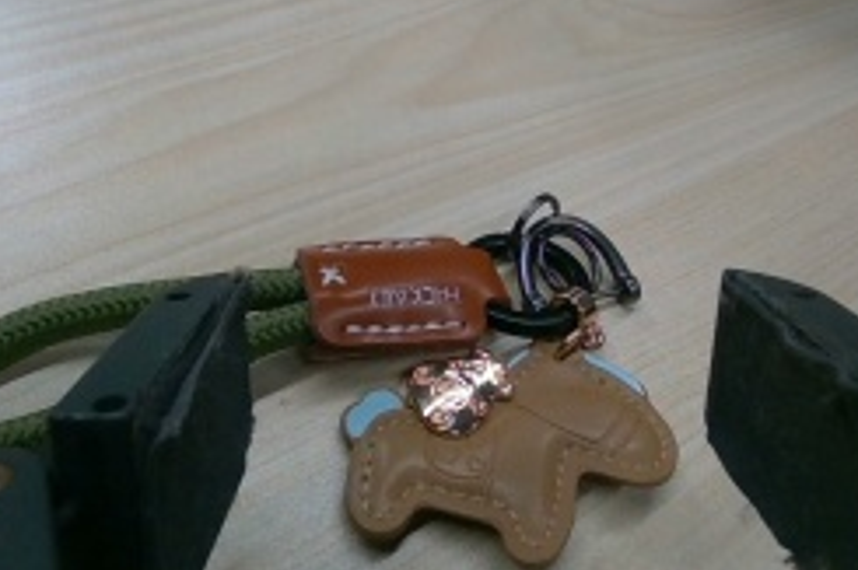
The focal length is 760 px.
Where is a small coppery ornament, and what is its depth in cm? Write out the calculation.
Pixel: (453, 386)
Endpoints: (412, 406), (511, 384)
Size in pixels = sqrt((511 - 412)**2 + (406 - 384)**2) = 101 px
Actual size ~ 1.8 cm
Distance = focal length * actual size / size in pixels = 760 * 1.8 / 101 = 13.5 cm
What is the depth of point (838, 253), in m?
0.182
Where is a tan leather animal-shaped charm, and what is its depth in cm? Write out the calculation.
Pixel: (576, 428)
Endpoints: (352, 510), (661, 418)
Size in pixels = sqrt((661 - 352)**2 + (510 - 418)**2) = 322 px
Actual size ~ 5.7 cm
Distance = focal length * actual size / size in pixels = 760 * 5.7 / 322 = 13.5 cm
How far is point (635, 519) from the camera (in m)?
0.131
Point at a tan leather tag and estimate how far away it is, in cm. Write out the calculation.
Pixel: (400, 291)
Endpoints: (308, 301), (500, 288)
Size in pixels = sqrt((500 - 308)**2 + (301 - 288)**2) = 192 px
Actual size ~ 3.7 cm
Distance = focal length * actual size / size in pixels = 760 * 3.7 / 192 = 14.6 cm
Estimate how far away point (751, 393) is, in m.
0.088
